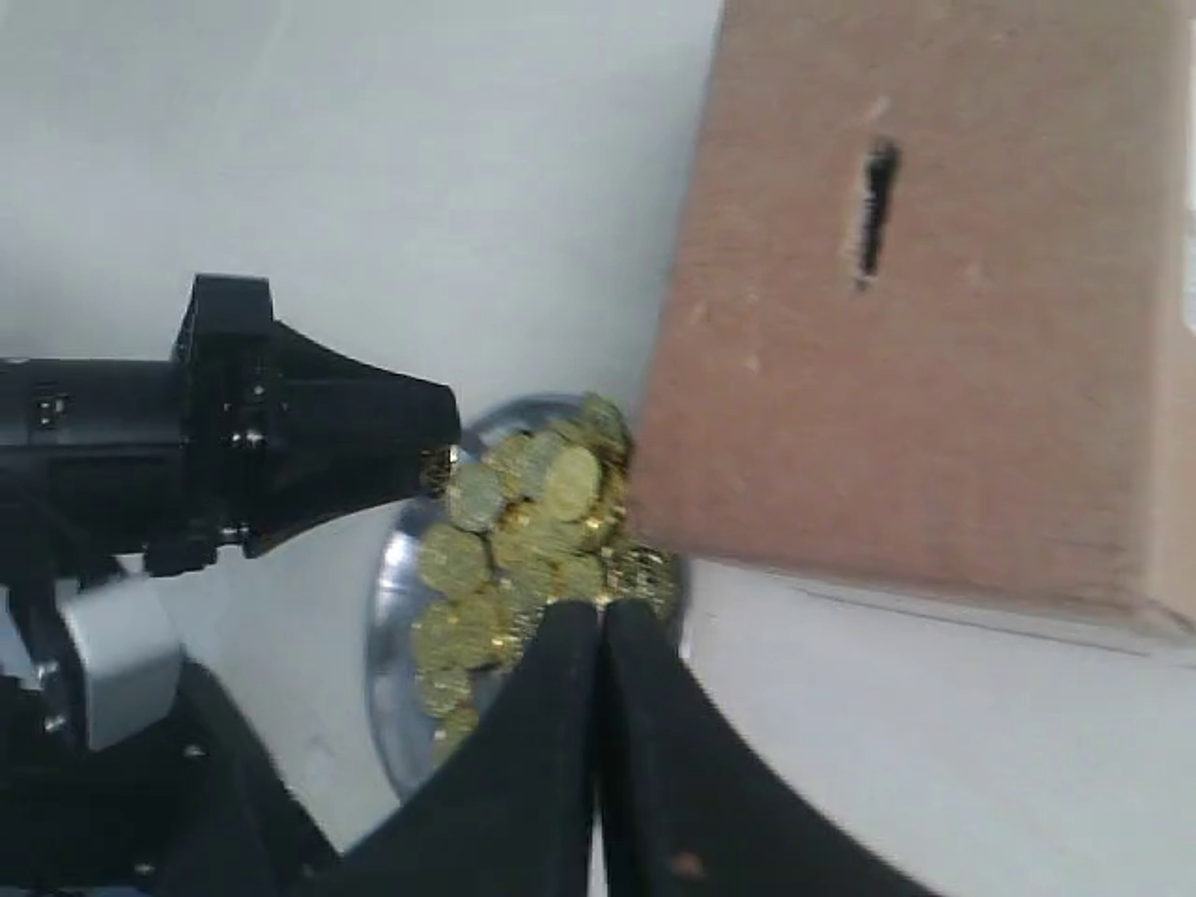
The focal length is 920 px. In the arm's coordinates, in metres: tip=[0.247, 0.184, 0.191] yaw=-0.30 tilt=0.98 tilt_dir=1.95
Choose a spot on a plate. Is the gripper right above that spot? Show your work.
Plate: pixel (393, 600)
Where the gripper would land: (1086, 716)
Gap right in the image: about -0.314 m
Gap up in the image: about 0.059 m
Image right, in the arm's axes = (cos(yaw), sin(yaw)) = (cos(-0.30), sin(-0.30)) = (0.955, -0.296)
Image up, in the arm's axes = (-sin(yaw), cos(yaw)) = (0.296, 0.955)
Move = gap right * image right + gap up * image up = -0.314 * (0.955, -0.296) + 0.059 * (0.296, 0.955) = (-0.282, 0.149) m
New position = tip + move = (0.247, 0.184) + (-0.282, 0.149) = (-0.035, 0.333) m
Length of the move = sqrt((-0.282)^2 + 0.149^2) = 0.319 m
Lined up (within 0.02 m)? 0.319 >= 0.02, so no
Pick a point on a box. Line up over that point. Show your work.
Box: pixel (933, 335)
Where the gripper would land: (1086, 716)
Gap right in the image: about 0.006 m, after correcting for the viewing angle (in raw pixels, the point is left of the landing spot)
Gap up in the image: about 0.085 m
Image right, in the arm's axes = (cos(yaw), sin(yaw)) = (cos(-0.30), sin(-0.30)) = (0.955, -0.296)
Image up, in the arm's axes = (-sin(yaw), cos(yaw)) = (0.296, 0.955)
Move = gap right * image right + gap up * image up = 0.006 * (0.955, -0.296) + 0.085 * (0.296, 0.955) = (0.031, 0.079) m
New position = tip + move = (0.247, 0.184) + (0.031, 0.079) = (0.278, 0.263) m
Length of the move = sqrt(0.031^2 + 0.079^2) = 0.085 m
Lined up before the move (within 0.02 m)? 0.085 >= 0.02, so no
